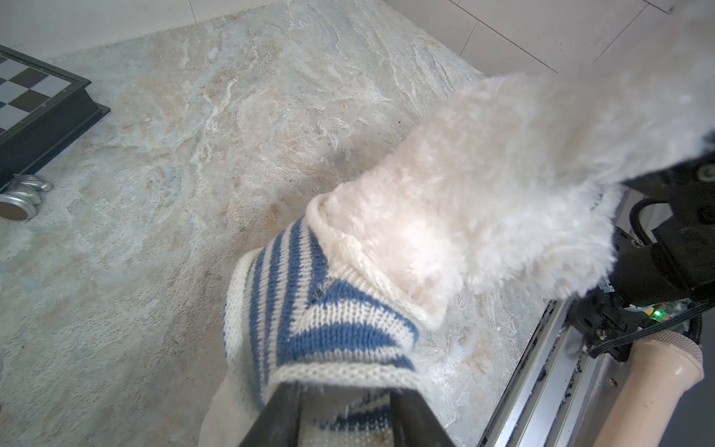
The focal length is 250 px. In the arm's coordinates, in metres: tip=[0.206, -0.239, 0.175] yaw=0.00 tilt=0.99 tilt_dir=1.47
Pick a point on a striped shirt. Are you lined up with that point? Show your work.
Striped shirt: pixel (309, 309)
Where the gripper would land if it went straight down: (342, 382)
Offset right in the picture: about -0.014 m
Offset up in the picture: about 0.022 m
Picture right, in the arm's axes = (cos(yaw), sin(yaw)) = (cos(0.00), sin(0.00)) = (1.000, 0.000)
Picture up, in the arm's axes = (-sin(yaw), cos(yaw)) = (0.000, 1.000)
Move = offset right * picture right + offset up * picture up = -0.014 * (1.000, 0.000) + 0.022 * (0.000, 1.000) = (-0.014, 0.022) m
Goal = tip + move = (0.206, -0.239) + (-0.014, 0.022) = (0.192, -0.217) m
Length of the move = sqrt((-0.014)^2 + 0.022^2) = 0.026 m
Lined up (within 0.02 m)? 0.026 >= 0.02, so no
